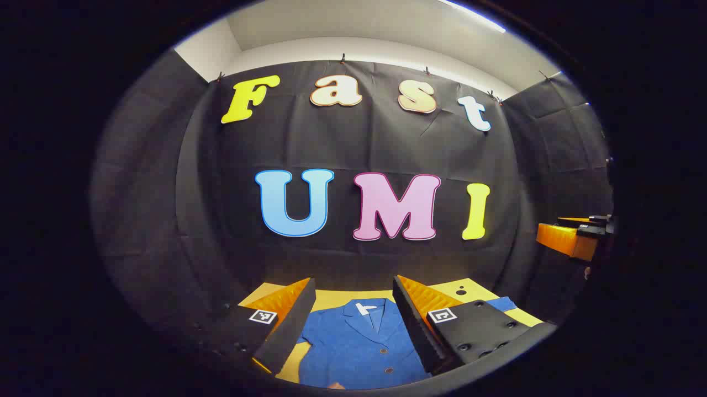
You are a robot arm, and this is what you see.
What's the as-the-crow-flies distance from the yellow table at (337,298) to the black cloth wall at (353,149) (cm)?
I get 73.4 cm.
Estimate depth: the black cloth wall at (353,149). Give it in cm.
It's 66.4 cm away.
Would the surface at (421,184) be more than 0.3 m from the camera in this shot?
Yes.
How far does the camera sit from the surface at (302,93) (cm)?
Around 62.3 cm.
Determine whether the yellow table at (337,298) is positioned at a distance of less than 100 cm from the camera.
Yes.
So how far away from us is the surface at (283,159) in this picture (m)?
About 0.656 m from the camera.
